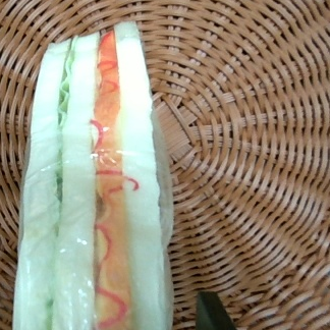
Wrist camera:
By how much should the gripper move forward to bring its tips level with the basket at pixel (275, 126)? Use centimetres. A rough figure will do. 6 cm
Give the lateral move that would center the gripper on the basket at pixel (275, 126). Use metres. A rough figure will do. 0.10 m to the right
